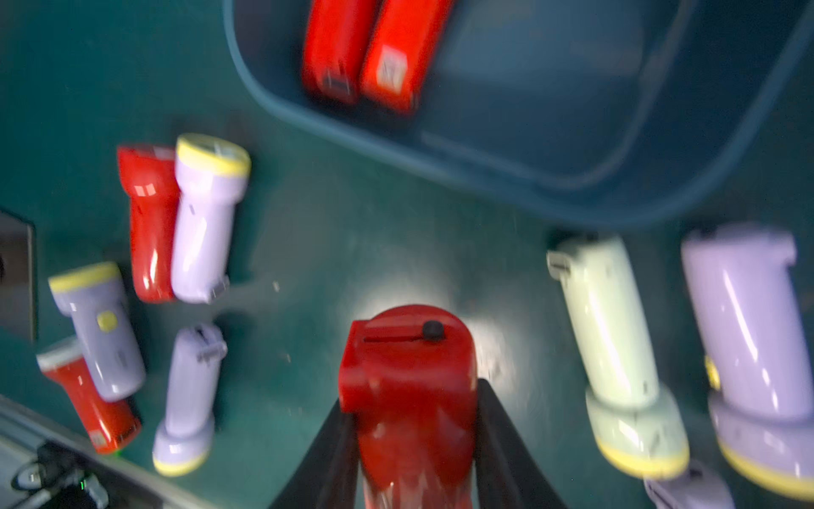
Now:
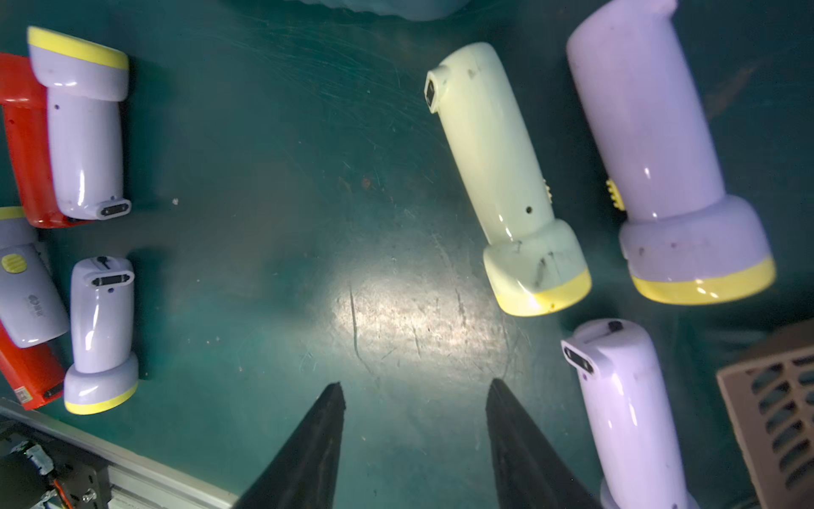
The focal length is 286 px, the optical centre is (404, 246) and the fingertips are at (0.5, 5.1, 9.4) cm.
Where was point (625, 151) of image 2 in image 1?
[734, 353]
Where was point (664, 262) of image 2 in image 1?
[759, 451]
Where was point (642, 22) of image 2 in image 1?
[764, 266]
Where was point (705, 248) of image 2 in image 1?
[798, 453]
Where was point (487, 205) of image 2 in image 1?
[605, 372]
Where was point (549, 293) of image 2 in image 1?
[659, 460]
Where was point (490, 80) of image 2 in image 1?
[623, 278]
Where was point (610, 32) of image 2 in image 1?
[736, 264]
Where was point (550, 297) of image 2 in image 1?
[660, 463]
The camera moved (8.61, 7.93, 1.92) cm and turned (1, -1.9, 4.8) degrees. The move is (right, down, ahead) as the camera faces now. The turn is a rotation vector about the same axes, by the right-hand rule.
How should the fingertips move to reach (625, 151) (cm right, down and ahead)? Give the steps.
Match in image 1: (734, 353)
Lens distortion: small
Corrected for the turn = (734, 353) rotated by (-1, 1.9, -4.8) degrees = (768, 333)
Shift in y = 333 − 151 = 182 px
Pixels from centre = 333 − 246 = 87 px
Depth = (focal length × move down − pixels from centre × move ahead) / shift = (286 × 7.93 − 87 × 1.92) / 182 = (2267.98 − 167.04) / 182 = 2100.94 / 182 = 11.5 cm
Right of the camera ≈ 8.9 cm
Down from the camera ≈ -3.6 cm
Offset = (right, down, depth) − fingertips = (8.9, -3.6, 11.5) − (0.5, 5.1, 9.4) = (8.4, -8.7, 2.1) cm
Between the fingers? no
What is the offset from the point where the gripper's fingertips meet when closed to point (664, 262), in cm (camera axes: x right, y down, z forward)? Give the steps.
Match in image 1: (759, 451)
Lens distortion: small, but non-square pixels can throw off triangulation
Depth ≈ 11.9 cm
Right of the camera = (x − centre x) × depth / focal length = (664 − 404) × 11.9 / 286 = 10.8 cm
Down from the camera = (y − centre y) × depth / focal length = (262 − 246) × 11.9 / 286 = 0.7 cm
Offset = (right, down, depth) − fingertips = (10.8, 0.7, 11.9) − (0.5, 5.1, 9.4) = (10.3, -4.4, 2.5) cm
Between the fingers? no
